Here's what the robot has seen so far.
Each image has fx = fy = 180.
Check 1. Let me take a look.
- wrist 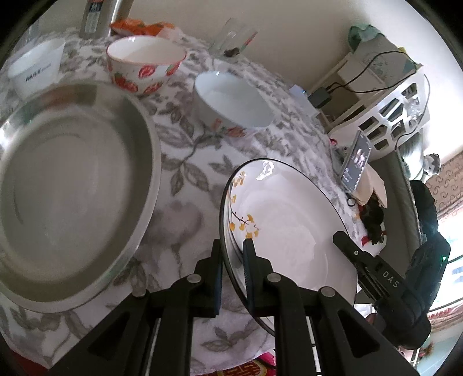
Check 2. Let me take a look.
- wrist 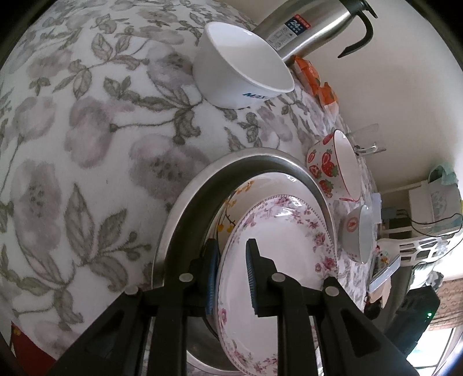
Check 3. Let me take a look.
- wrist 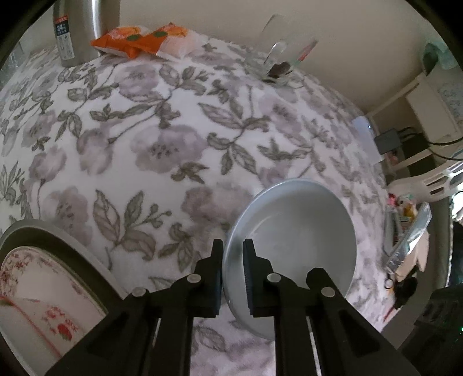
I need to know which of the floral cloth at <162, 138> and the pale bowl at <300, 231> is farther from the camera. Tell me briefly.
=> I'd go with the floral cloth.
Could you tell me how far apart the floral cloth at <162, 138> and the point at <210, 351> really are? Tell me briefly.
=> Around 0.227 metres, point to point.
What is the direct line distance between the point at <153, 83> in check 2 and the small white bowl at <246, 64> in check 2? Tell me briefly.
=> It's about 0.129 metres.
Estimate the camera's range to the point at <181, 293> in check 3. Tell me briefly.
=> Roughly 0.067 metres.
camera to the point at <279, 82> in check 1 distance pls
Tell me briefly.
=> Depth: 0.461 metres.
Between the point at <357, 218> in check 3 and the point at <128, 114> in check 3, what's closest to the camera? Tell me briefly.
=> The point at <128, 114> in check 3.
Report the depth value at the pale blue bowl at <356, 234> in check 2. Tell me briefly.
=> Depth: 0.236 metres.
